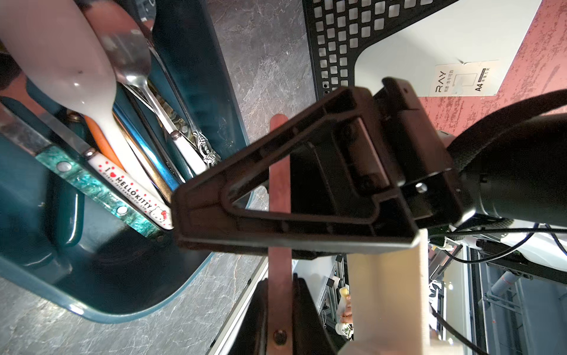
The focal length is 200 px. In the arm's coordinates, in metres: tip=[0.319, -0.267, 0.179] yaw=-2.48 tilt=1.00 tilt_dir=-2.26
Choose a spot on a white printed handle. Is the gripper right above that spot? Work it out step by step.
White printed handle: pixel (115, 175)
Where the gripper would land: (145, 213)
Offset right in the picture ≈ -0.014 m
Offset up in the picture ≈ 0.035 m
Picture right, in the arm's axes = (cos(yaw), sin(yaw)) = (cos(-2.48), sin(-2.48)) = (-0.789, -0.614)
Picture up, in the arm's axes = (-sin(yaw), cos(yaw)) = (0.614, -0.789)
Move = offset right * picture right + offset up * picture up = -0.014 * (-0.789, -0.614) + 0.035 * (0.614, -0.789) = (0.033, -0.019) m
Target = tip + move = (0.319, -0.267) + (0.033, -0.019) = (0.352, -0.286) m
Length of the move = sqrt(0.033^2 + (-0.019)^2) = 0.038 m
Lined up (within 0.02 m)? 0.038 >= 0.02, so no
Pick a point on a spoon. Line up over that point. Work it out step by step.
Spoon: pixel (50, 41)
Where the gripper would land: (145, 213)
Offset right in the picture ≈ -0.032 m
Offset up in the picture ≈ 0.110 m
Picture right, in the arm's axes = (cos(yaw), sin(yaw)) = (cos(-2.48), sin(-2.48)) = (-0.789, -0.614)
Picture up, in the arm's axes = (-sin(yaw), cos(yaw)) = (0.614, -0.789)
Move = offset right * picture right + offset up * picture up = -0.032 * (-0.789, -0.614) + 0.110 * (0.614, -0.789) = (0.093, -0.067) m
Target = tip + move = (0.319, -0.267) + (0.093, -0.067) = (0.412, -0.334) m
Length of the move = sqrt(0.093^2 + (-0.067)^2) = 0.115 m
Lined up before moving (within 0.02 m)? 0.115 >= 0.02, so no
